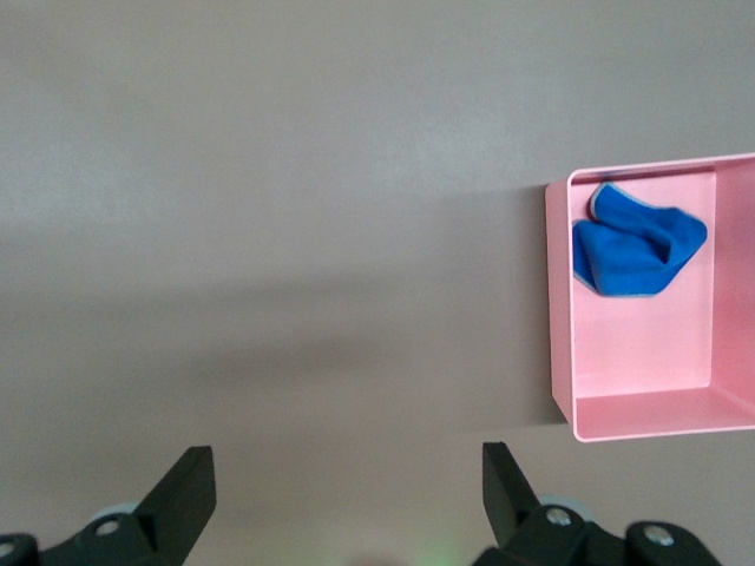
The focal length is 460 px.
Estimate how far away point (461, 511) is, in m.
0.67
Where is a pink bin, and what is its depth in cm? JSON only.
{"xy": [662, 364], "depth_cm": 63.1}
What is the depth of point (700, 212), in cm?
59.9
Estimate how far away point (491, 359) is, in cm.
63.5
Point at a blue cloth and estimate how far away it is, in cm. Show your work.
Pixel: (635, 247)
Edges: (584, 220), (677, 272)
Size in the image = √((677 − 584)² + (272 − 220)²) = 107 px
True size ≈ 12.5 cm
Depth = focal length × true size / size in the image = 460 × 12.5 / 107 = 53.7 cm
